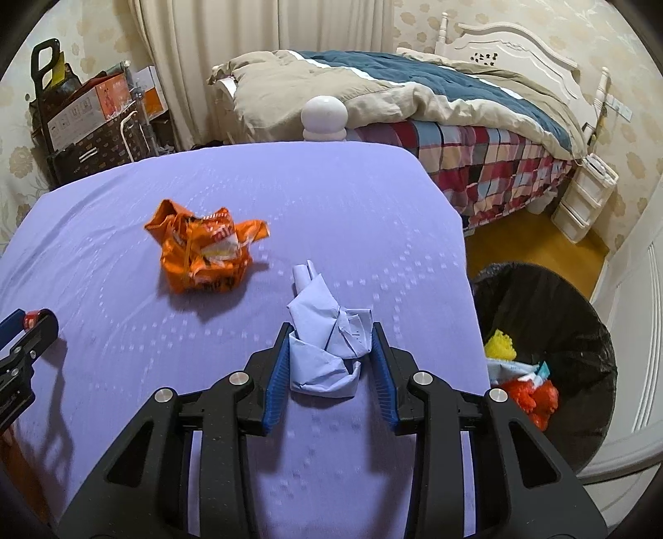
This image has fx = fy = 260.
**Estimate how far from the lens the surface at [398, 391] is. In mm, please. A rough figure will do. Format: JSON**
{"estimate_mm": 70}

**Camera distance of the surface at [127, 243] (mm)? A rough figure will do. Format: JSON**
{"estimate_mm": 173}

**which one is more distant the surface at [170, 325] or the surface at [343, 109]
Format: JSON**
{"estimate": "surface at [343, 109]"}

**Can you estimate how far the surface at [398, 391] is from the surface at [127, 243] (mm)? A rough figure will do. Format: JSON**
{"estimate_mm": 235}

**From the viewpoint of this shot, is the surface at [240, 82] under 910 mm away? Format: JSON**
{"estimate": true}

